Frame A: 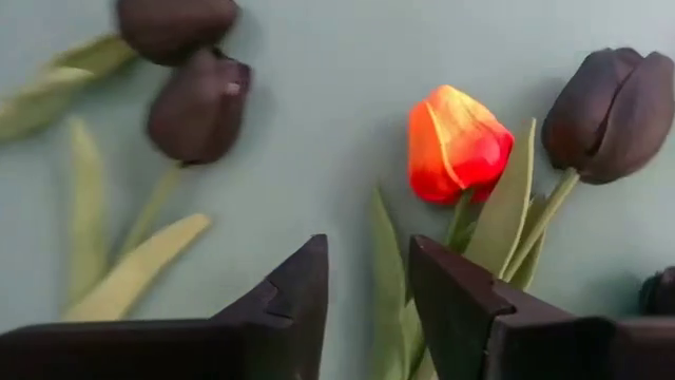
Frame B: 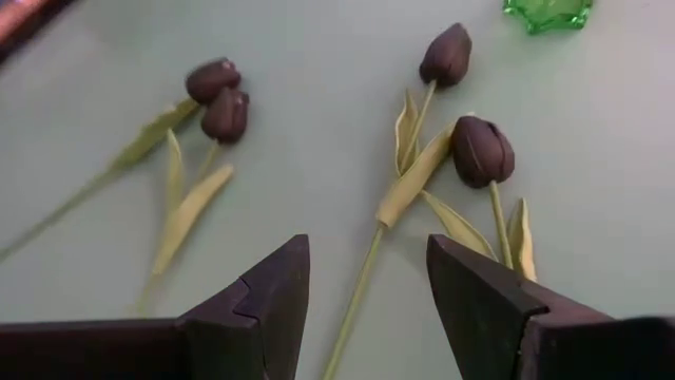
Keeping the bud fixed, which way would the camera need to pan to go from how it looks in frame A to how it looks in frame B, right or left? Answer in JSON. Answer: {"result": "left"}
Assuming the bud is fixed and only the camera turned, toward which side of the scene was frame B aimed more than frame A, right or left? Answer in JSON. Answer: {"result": "left"}
